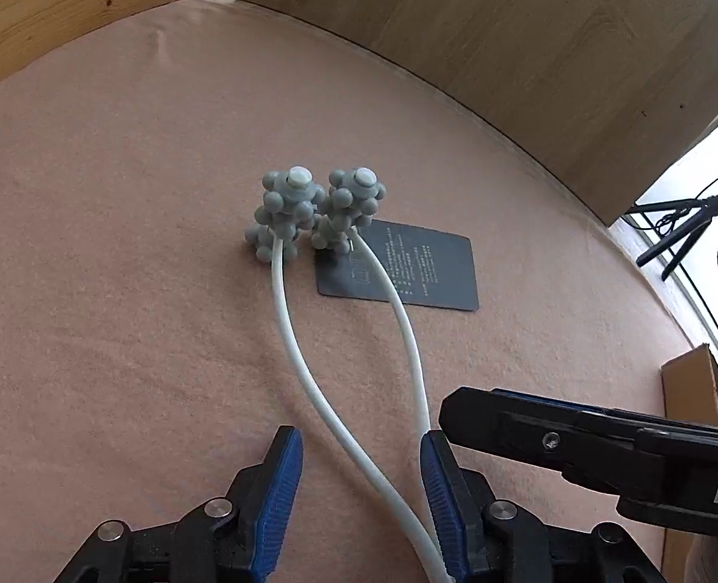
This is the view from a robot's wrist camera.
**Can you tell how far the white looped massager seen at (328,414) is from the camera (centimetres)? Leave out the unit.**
12.2

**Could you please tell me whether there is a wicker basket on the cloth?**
No, there isn't one.

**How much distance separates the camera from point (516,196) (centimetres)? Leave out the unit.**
30.4

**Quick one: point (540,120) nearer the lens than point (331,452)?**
No.

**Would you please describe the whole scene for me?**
A white, curved-handled object with grey knobbly heads, which looks like a massager, lies on a pinkish cloth, with a dark printed card partly beneath it. Black gripper fingers with blue pads reach in from the bottom, and another black mechanical arm comes in from the right. Wooden surfaces, a cardboard box and black tripod-like legs can be seen around the edges.

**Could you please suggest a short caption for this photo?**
Robot gripper approaching a knobbly massager

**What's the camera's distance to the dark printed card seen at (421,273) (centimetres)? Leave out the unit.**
19.2

